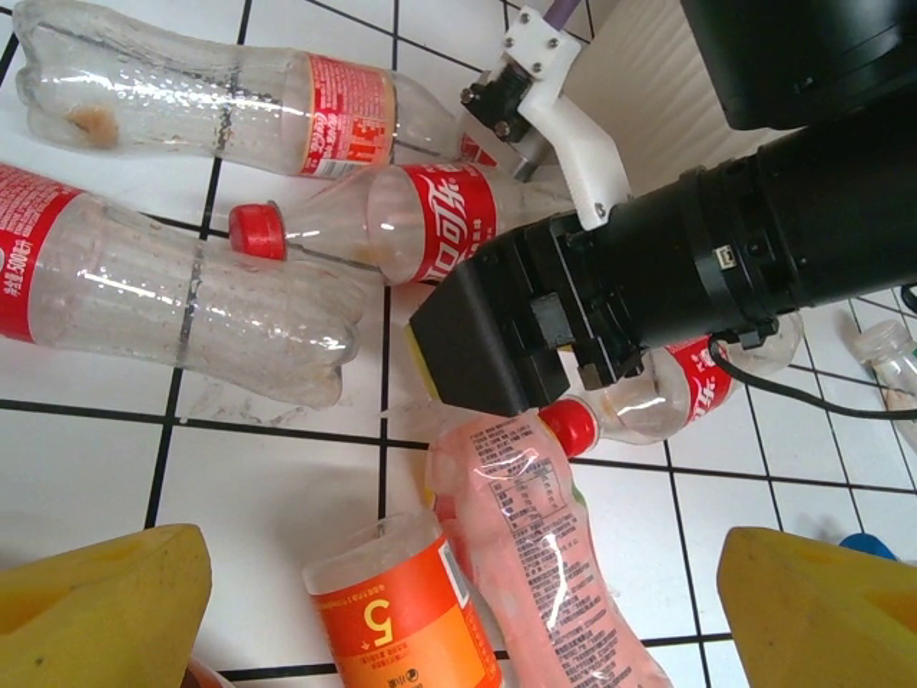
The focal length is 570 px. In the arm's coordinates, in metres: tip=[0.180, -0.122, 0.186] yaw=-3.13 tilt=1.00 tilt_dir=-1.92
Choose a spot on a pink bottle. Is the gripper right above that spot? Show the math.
Pink bottle: pixel (497, 472)
Where the gripper would land: (257, 589)
Gap right in the picture ≈ 0.082 m
Gap up in the picture ≈ 0.047 m
Picture right, in the arm's axes = (cos(yaw), sin(yaw)) = (cos(-3.13), sin(-3.13)) = (-1.000, -0.012)
Picture up, in the arm's axes = (-sin(yaw), cos(yaw)) = (0.012, -1.000)
Move = gap right × picture right + gap up × picture up = 0.082 × (-1.000, -0.012) + 0.047 × (0.012, -1.000) = (-0.081, -0.048) m
Target = tip + move = (0.180, -0.122) + (-0.081, -0.048) = (0.099, -0.170) m
Length of the move = √((-0.081)² + (-0.048)²) = 0.094 m
Lined up (within 0.02 m)? 0.094 ≥ 0.02, so no
